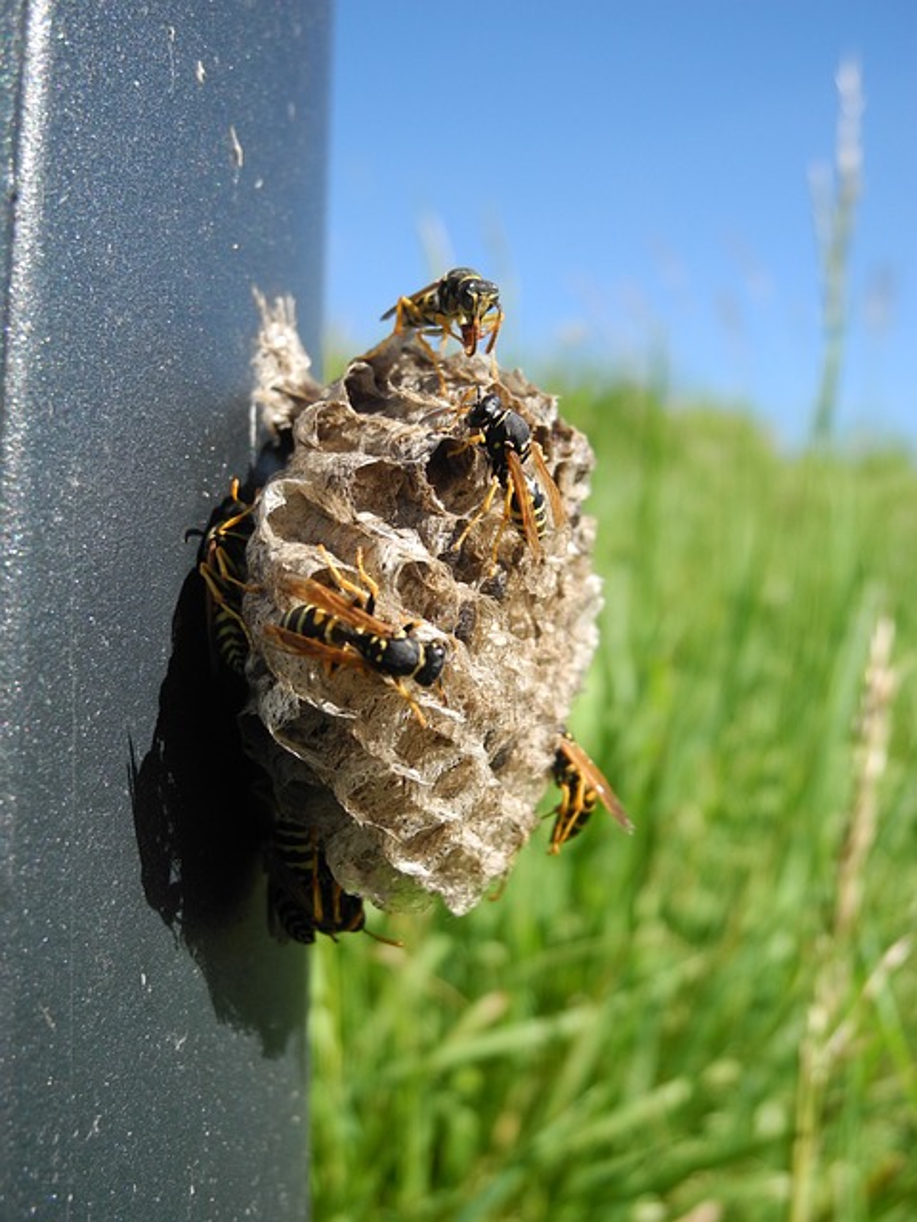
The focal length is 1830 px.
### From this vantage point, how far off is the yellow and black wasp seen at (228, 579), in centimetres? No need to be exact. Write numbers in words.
Sixteen centimetres.

